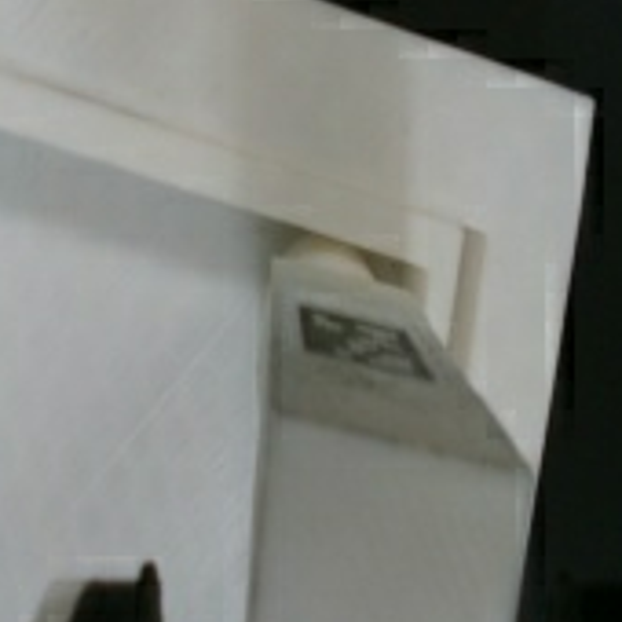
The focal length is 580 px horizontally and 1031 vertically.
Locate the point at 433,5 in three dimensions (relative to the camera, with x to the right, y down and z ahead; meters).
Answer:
(0.031, -0.043, 0.146)

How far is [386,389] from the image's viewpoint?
79 mm

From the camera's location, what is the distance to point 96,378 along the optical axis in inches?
5.92

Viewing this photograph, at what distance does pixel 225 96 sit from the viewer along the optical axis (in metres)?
0.119

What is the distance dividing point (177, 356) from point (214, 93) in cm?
4.7

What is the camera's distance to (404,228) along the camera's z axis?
125 millimetres

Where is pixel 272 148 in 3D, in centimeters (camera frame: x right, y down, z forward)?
(-0.8, -1.9, 12.1)

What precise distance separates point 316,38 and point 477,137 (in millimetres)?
36

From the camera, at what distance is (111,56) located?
117mm

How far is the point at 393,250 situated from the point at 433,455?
62mm

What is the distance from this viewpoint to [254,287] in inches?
5.84

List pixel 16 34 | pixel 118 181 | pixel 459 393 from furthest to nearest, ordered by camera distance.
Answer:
1. pixel 118 181
2. pixel 16 34
3. pixel 459 393

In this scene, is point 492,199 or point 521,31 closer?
point 492,199

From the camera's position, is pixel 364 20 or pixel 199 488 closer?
pixel 364 20

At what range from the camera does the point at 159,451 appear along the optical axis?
15.3cm

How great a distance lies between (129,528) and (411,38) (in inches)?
3.99

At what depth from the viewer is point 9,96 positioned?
0.117 meters

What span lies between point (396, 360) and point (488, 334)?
4.7cm

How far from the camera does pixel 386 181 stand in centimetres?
12.3

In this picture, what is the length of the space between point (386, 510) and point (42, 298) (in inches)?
4.42

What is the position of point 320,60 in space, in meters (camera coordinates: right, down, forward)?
(0.002, -0.029, 0.119)

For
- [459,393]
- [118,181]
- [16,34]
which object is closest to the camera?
[459,393]

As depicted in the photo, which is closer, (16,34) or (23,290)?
(16,34)
